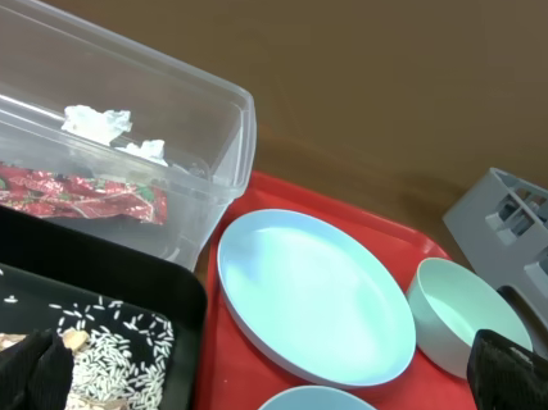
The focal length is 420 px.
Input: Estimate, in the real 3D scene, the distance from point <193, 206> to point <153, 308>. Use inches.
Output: 3.2 inches.
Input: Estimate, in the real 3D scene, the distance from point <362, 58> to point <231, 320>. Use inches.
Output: 16.1 inches.
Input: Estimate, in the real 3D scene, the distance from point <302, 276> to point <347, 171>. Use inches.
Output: 10.9 inches.
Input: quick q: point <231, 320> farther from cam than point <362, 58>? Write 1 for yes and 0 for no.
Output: 0
